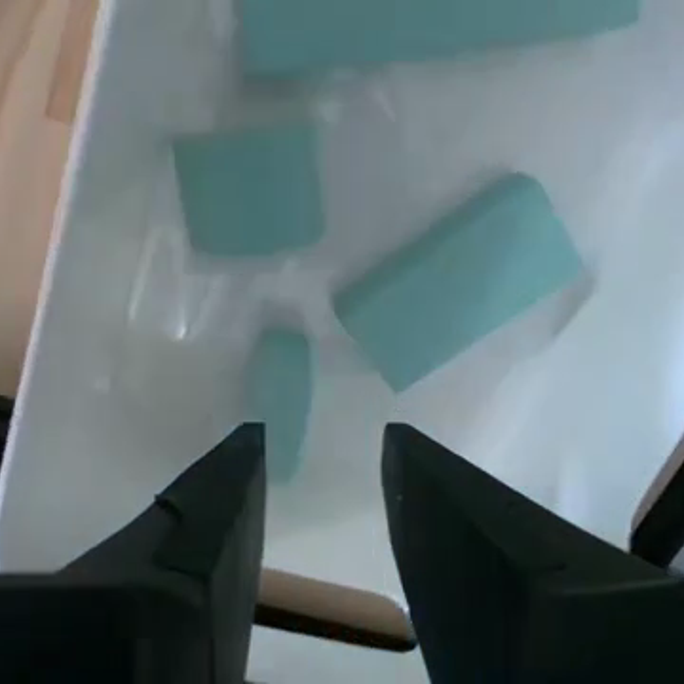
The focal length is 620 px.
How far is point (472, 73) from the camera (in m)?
0.157
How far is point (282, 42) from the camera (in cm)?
15.0
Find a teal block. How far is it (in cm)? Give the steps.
Position in the image: (494, 257)
Edge pixels: (359, 343), (556, 217)
Size in the image = √((556 - 359)² + (343 - 217)²) = 234 px
Physical size ≈ 6.4 cm
Distance = focal length · physical size / size in the image = 620 · 6.4 / 234 = 17.0 cm
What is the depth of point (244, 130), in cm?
15.9
